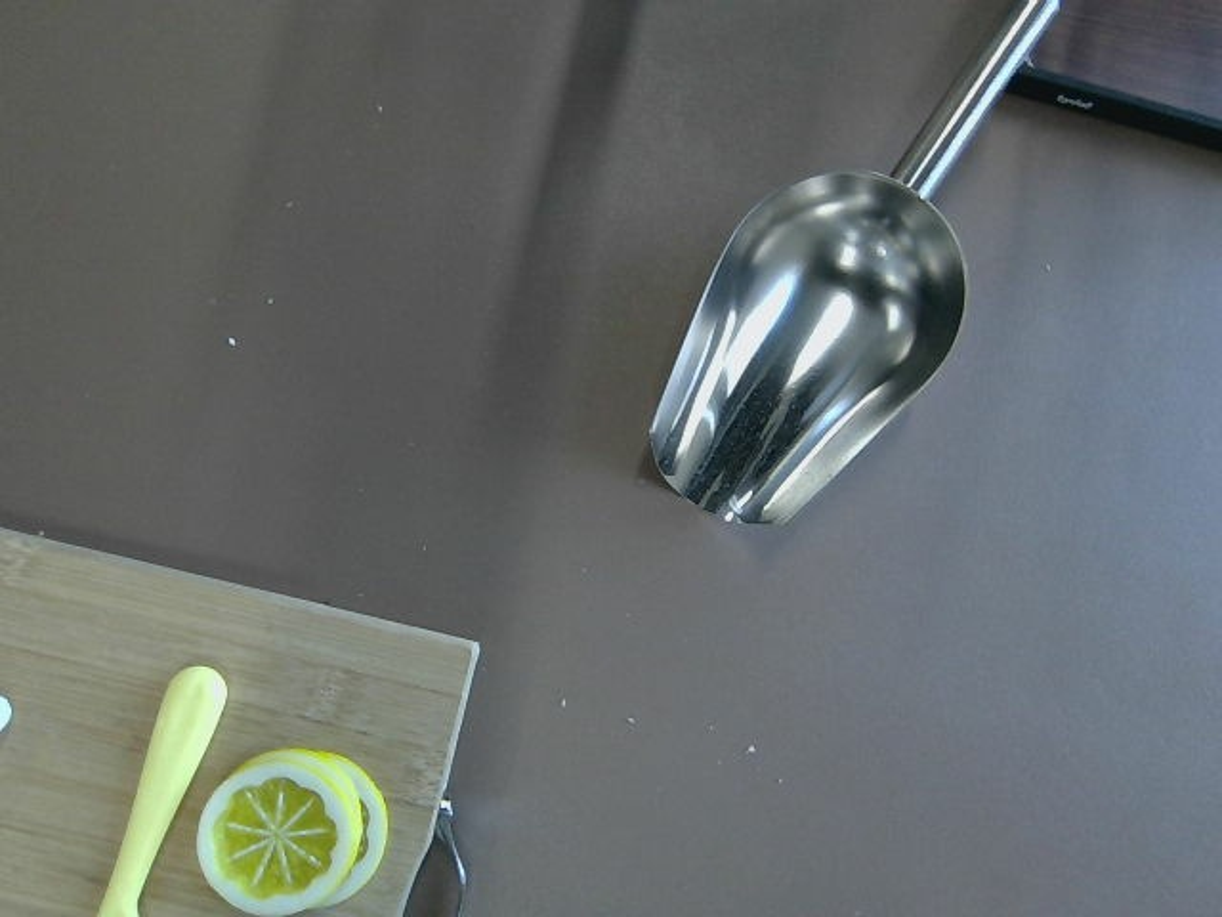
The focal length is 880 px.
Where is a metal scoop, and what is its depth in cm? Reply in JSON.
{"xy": [814, 354], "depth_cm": 35.7}
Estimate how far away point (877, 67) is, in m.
0.40
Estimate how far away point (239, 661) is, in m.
0.35
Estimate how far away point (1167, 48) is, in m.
0.39
